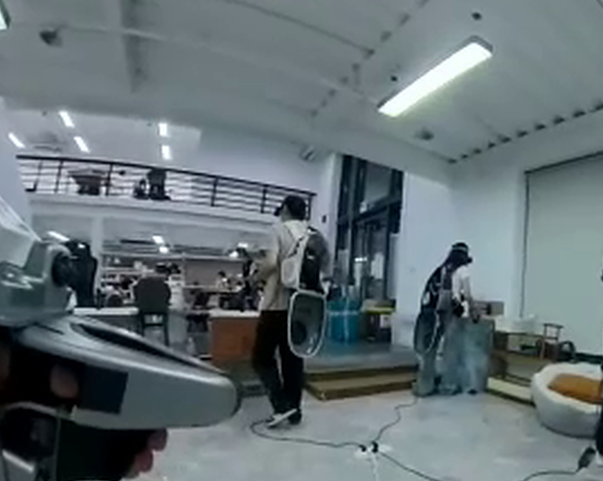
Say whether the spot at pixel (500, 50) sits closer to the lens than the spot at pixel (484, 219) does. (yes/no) yes
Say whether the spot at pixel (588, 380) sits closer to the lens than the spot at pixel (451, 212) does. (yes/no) yes
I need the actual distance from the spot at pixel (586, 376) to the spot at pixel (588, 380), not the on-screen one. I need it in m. 0.21 m
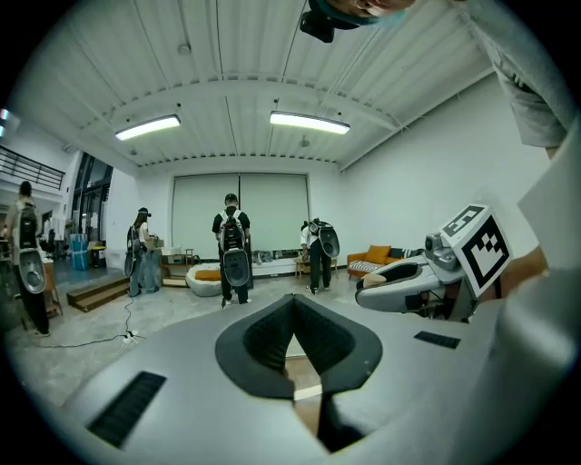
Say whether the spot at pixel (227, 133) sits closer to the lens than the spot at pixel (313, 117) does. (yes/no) no
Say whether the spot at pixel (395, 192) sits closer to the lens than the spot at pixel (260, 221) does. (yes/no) yes
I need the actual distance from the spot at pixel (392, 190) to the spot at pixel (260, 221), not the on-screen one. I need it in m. 3.17 m
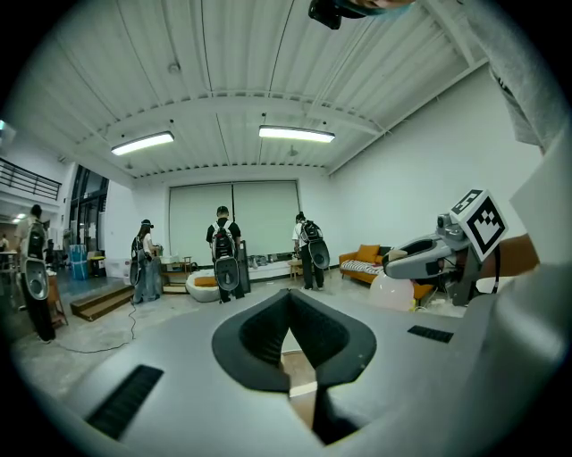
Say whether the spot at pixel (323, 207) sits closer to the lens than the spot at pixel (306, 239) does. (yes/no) no
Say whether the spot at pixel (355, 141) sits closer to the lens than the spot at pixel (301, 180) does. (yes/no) yes
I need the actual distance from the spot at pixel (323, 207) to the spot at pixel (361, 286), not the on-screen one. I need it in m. 2.45 m
